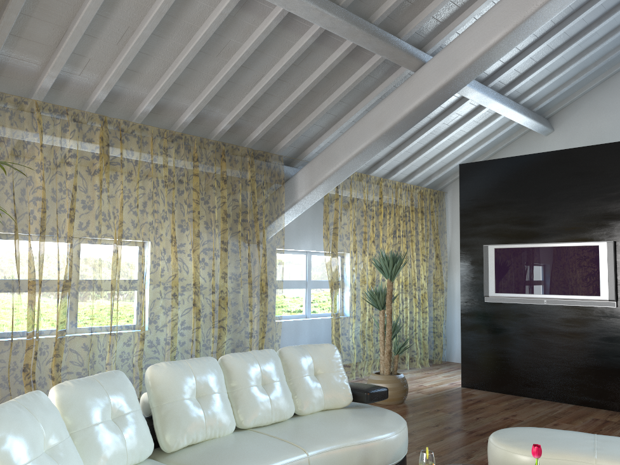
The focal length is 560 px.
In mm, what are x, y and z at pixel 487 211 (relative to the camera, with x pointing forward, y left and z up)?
(6414, -2015, 238)

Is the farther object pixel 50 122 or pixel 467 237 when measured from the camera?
pixel 50 122

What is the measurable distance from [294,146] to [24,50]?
3.00m

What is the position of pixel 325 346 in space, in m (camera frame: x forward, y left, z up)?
(3.81, -0.11, -0.77)

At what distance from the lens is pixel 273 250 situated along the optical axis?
1159cm

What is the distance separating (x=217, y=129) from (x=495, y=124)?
390 centimetres

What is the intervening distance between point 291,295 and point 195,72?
12.1ft

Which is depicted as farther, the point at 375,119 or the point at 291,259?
the point at 291,259

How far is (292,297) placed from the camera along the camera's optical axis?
7601 millimetres

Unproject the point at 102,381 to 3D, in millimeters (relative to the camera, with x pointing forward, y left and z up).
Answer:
(2601, 961, -690)

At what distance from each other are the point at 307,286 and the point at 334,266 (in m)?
15.6

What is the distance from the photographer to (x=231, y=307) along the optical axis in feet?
34.9

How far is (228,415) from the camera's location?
3019 millimetres

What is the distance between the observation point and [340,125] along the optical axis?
614cm

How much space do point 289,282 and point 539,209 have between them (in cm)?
326

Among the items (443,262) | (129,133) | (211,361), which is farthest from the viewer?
(443,262)

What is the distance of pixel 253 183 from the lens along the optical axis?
16.0 meters

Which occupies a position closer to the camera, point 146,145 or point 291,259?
point 291,259

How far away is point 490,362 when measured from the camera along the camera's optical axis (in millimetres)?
6272

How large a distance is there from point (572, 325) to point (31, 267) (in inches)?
621

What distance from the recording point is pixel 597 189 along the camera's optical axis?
5625mm

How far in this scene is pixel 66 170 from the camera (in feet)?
27.3

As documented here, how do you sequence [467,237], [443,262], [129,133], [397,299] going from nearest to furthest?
[467,237] < [129,133] < [443,262] < [397,299]
